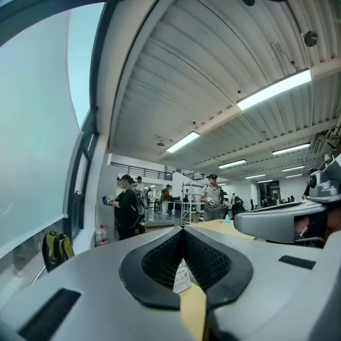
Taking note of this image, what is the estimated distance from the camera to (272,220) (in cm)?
7.9

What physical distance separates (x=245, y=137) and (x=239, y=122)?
774 millimetres

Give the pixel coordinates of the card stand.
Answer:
(181, 277)

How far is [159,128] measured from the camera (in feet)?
8.855

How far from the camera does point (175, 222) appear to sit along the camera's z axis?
400.2cm

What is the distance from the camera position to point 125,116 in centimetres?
231.3

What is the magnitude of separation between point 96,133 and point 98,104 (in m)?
0.986

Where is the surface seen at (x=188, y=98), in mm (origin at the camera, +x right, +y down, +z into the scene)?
(309, -1308, 1767)

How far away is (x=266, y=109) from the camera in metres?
1.590

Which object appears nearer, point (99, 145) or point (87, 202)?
point (87, 202)

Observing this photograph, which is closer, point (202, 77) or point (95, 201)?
point (202, 77)

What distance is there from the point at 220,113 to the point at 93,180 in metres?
3.050

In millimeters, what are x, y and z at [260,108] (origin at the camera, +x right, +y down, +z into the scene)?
(1787, -1289, 1633)

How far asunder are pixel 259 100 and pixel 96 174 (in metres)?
3.325

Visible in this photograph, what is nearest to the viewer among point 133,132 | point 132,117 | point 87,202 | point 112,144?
point 87,202

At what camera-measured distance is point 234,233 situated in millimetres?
1020

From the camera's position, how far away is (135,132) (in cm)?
293.0

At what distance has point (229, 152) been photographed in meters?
3.688
